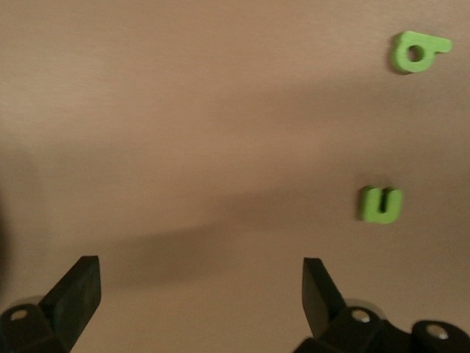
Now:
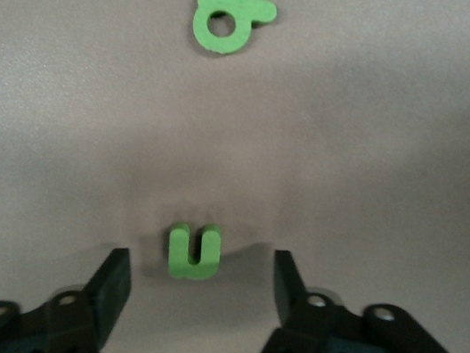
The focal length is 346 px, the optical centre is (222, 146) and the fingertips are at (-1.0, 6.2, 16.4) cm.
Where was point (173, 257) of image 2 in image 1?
[369, 207]
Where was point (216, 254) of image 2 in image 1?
[399, 206]
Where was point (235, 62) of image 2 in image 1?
[421, 78]
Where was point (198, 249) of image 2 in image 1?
[384, 203]
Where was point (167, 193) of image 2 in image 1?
[364, 166]
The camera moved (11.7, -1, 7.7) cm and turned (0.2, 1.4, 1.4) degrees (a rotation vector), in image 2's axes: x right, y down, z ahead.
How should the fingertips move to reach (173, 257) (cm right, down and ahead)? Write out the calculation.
Same point in image 1: (369, 207)
Lens distortion: small
Without the rotation = (369, 207) rotated by (-0.2, -1.4, -1.4) degrees = (361, 204)
Parallax in x = 361 - 173 = 188 px
Pixels from centre = 361 - 222 = 139 px
Depth = (focal length * move right - pixels from centre * move ahead) / parallax = (346 * 11.7 - 139 * 7.7) / 188 = (4048.2 - 1070.3) / 188 = 2977.9 / 188 = 15.8 cm
Right of the camera = (x - centre x) * depth / focal length = (173 - 222) * 15.8 / 346 = -2.2 cm
Down from the camera = (y - centre y) * depth / focal length = (257 - 146) * 15.8 / 346 = 5.1 cm
Offset = (right, down, depth) - fingertips = (-2.2, 5.1, 15.8) - (-1.0, 6.2, 16.4) = (-1.2, -1.1, -0.6) cm
Between the fingers? maybe
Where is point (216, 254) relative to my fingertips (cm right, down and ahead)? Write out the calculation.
Same point in image 1: (399, 206)
Lens distortion: small
Without the rotation = (399, 206) rotated by (-0.2, -1.4, -1.4) degrees = (390, 202)
Parallax in x = 390 - 216 = 174 px
Pixels from centre = 390 - 222 = 168 px
Depth = (focal length * move right - pixels from centre * move ahead) / parallax = (346 * 11.7 - 168 * 7.7) / 174 = (4048.2 - 1293.6) / 174 = 2754.6 / 174 = 15.8 cm
Right of the camera = (x - centre x) * depth / focal length = (216 - 222) * 15.8 / 346 = -0.3 cm
Down from the camera = (y - centre y) * depth / focal length = (254 - 146) * 15.8 / 346 = 4.9 cm
Offset = (right, down, depth) - fingertips = (-0.3, 4.9, 15.8) - (-1.0, 6.2, 16.4) = (0.7, -1.3, -0.6) cm
Between the fingers? maybe
